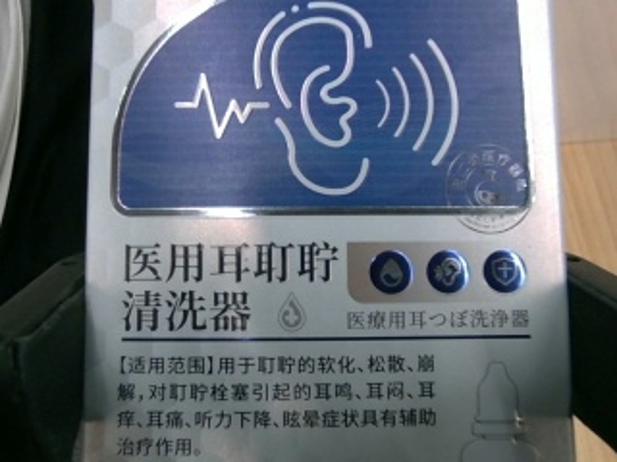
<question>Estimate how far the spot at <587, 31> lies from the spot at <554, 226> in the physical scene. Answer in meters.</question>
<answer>0.181 m</answer>
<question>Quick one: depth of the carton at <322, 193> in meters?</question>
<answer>0.072 m</answer>
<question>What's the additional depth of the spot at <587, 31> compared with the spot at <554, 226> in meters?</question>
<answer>0.129 m</answer>
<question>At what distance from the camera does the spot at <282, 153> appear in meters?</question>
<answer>0.072 m</answer>
